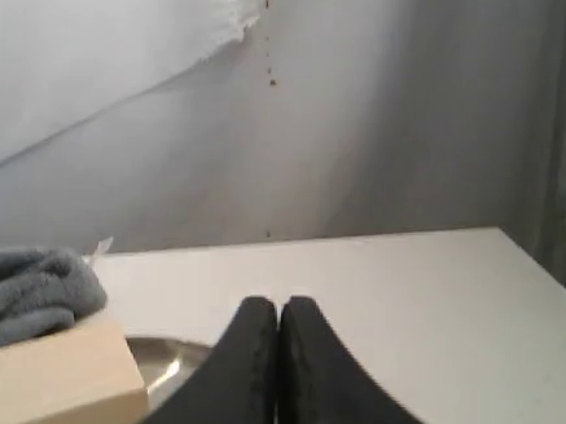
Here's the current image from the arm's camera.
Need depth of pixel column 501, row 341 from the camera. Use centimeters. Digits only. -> 53.5
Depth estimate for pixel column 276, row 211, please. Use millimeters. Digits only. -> 1030
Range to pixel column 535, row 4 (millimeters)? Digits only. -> 961
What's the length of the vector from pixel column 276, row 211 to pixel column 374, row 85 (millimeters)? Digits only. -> 250
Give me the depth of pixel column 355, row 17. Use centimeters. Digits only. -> 92.4
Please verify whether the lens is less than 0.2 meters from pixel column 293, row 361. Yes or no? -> yes
